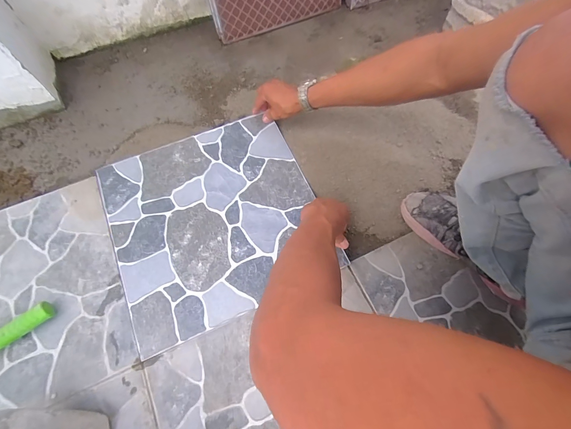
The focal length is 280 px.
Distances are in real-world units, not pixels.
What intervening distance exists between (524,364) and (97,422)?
0.56 meters

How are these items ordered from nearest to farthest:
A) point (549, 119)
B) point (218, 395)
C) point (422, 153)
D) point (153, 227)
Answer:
point (549, 119)
point (218, 395)
point (153, 227)
point (422, 153)

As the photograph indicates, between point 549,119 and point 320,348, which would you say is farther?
point 549,119

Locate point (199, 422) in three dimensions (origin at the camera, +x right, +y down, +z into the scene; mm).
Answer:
(-135, 324, 436)

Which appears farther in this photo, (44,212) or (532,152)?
(44,212)

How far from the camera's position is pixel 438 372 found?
104 mm

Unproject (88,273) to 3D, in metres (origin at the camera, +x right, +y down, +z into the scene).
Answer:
(-0.369, 0.110, 0.521)

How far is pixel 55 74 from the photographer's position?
2.300 feet

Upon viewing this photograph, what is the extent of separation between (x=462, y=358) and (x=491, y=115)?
216mm

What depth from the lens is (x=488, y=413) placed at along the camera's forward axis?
86 mm

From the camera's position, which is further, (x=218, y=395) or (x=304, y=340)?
(x=218, y=395)

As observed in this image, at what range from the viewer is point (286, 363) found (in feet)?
0.53

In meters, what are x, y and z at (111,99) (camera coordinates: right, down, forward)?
(-0.441, -0.293, 0.707)

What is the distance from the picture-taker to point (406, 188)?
1.960 ft

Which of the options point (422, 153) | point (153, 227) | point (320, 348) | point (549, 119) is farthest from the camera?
point (422, 153)

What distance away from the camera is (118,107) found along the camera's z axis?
703 mm

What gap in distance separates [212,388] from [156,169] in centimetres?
43.1

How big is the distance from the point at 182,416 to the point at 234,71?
773 mm

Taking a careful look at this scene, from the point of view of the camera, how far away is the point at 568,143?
0.19 meters

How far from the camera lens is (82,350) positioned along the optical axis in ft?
1.55

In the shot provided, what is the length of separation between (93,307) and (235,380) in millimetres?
285

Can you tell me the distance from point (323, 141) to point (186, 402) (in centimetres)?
54.3

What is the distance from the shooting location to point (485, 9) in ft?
2.35
